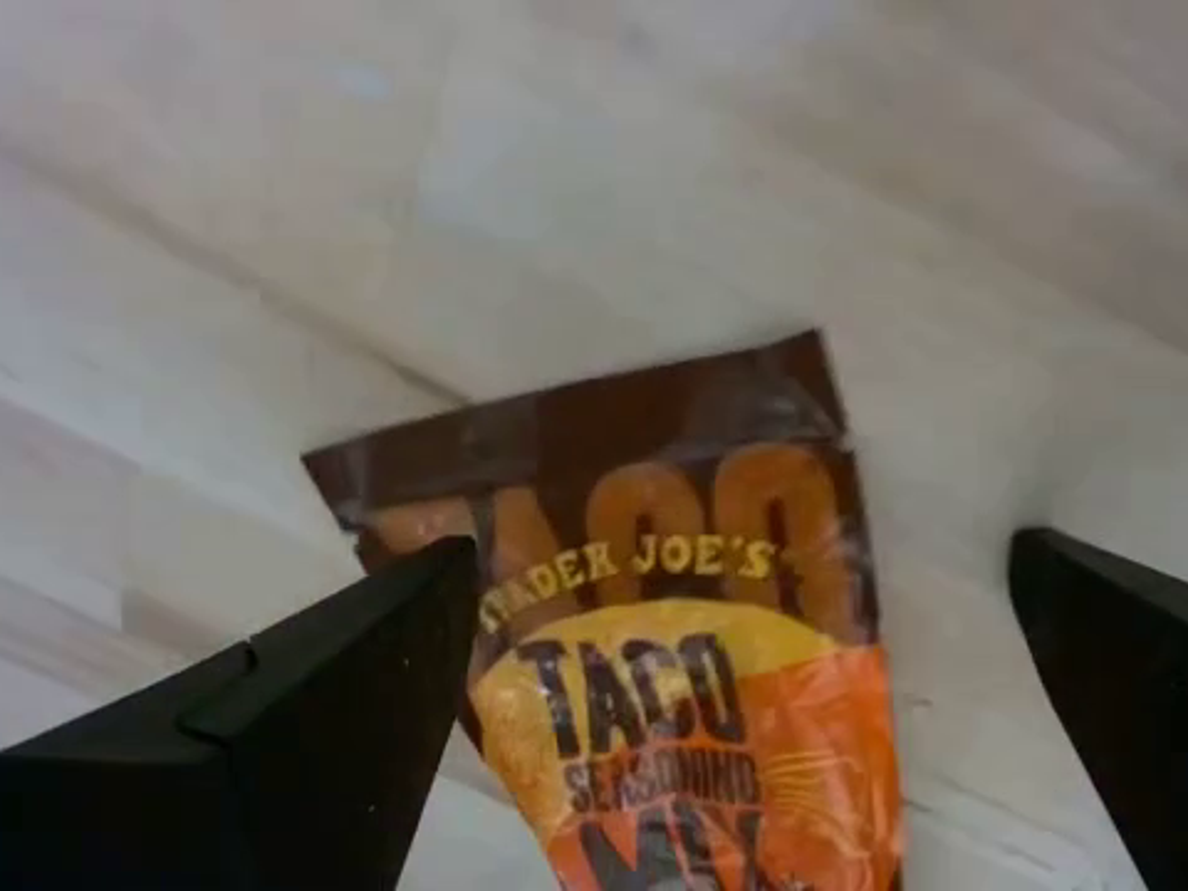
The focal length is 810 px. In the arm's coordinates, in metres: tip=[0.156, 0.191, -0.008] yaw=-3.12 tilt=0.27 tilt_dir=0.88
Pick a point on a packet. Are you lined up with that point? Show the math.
Packet: pixel (691, 649)
Spot straight below the gripper: (770, 576)
Offset right in the picture ≈ -0.010 m
Offset up in the picture ≈ -0.008 m
Picture right, in the arm's axes = (cos(yaw), sin(yaw)) = (cos(-3.12), sin(-3.12)) = (-1.000, -0.022)
Picture up, in the arm's axes = (-sin(yaw), cos(yaw)) = (0.022, -1.000)
Move = offset right · picture right + offset up · picture up = -0.010 · (-1.000, -0.022) + (-0.008) · (0.022, -1.000) = (0.010, 0.008) m
Target = tip + move = (0.156, 0.191) + (0.010, 0.008) = (0.166, 0.199) m
Length of the move = √(0.010² + 0.008²) = 0.013 m
Lined up (within 0.02 m)? 0.013 < 0.02, so yes
